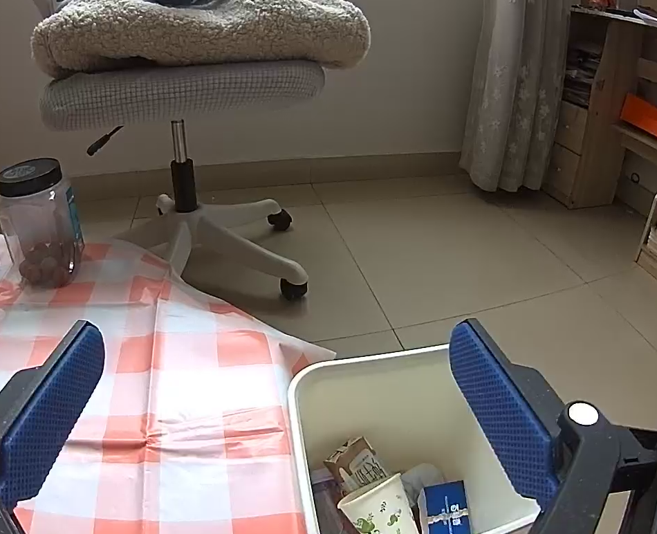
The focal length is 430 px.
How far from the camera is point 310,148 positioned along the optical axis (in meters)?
1.442

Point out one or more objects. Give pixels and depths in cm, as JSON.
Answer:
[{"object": "blue box", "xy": [445, 510], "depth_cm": 45.2}, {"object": "carton", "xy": [355, 460], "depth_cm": 47.6}, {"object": "bin", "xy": [390, 373], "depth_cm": 45.3}, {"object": "paper cup", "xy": [379, 513], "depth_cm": 40.4}]

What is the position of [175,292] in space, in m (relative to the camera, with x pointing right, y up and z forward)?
(-0.196, -0.036, 0.527)

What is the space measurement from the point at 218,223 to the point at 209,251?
184 mm

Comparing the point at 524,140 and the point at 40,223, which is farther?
the point at 524,140

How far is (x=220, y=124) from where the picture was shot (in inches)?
51.62

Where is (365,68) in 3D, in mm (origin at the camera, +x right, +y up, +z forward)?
(138, 664, 1334)

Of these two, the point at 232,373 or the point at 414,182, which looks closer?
the point at 232,373

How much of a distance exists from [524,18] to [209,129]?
1.101 metres

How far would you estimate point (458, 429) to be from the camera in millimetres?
494

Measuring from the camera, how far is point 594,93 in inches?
46.28

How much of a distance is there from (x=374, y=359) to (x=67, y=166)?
128.7 centimetres

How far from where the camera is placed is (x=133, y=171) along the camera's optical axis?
4.285 ft

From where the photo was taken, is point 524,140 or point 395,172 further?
point 395,172

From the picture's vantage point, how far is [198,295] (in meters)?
0.574

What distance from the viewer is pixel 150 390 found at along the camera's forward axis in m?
0.383

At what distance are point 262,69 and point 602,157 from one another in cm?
135.6

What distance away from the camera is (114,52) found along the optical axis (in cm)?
50.4
